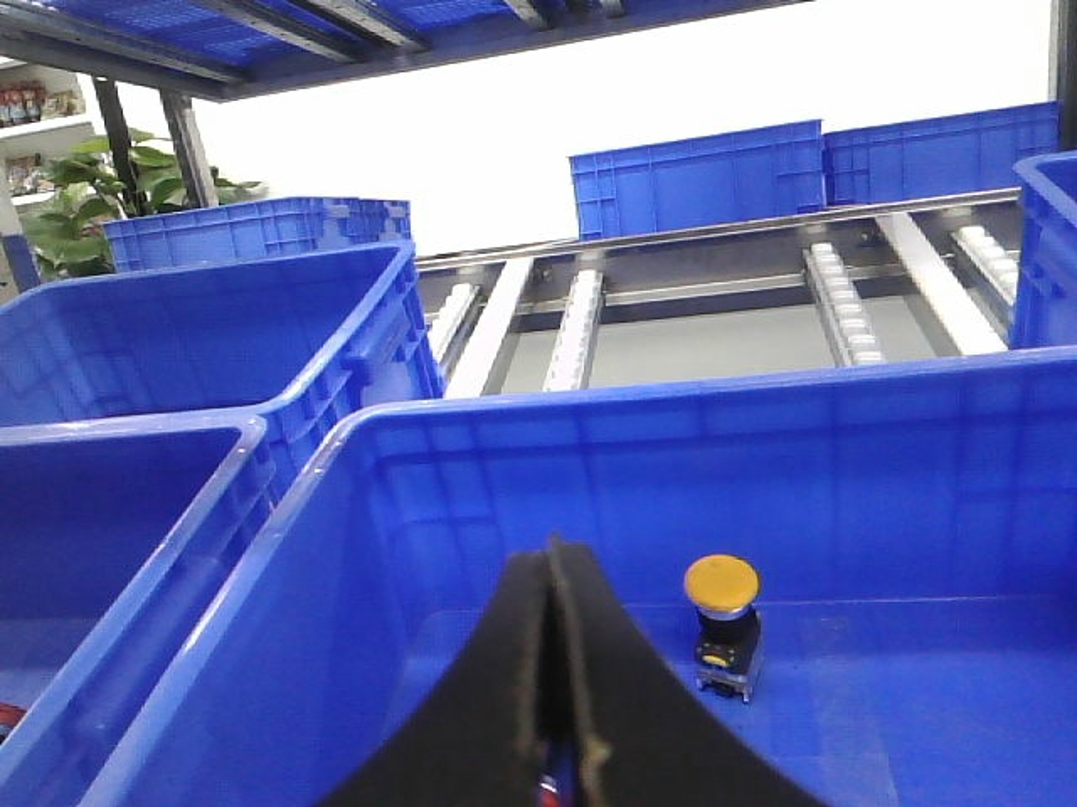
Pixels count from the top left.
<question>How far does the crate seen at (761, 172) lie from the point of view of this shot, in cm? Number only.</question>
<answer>142.9</answer>
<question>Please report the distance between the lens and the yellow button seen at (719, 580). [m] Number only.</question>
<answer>0.443</answer>
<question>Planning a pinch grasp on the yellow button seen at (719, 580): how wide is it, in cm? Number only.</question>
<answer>3.7</answer>
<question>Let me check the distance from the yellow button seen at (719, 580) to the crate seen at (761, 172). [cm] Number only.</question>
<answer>113.0</answer>
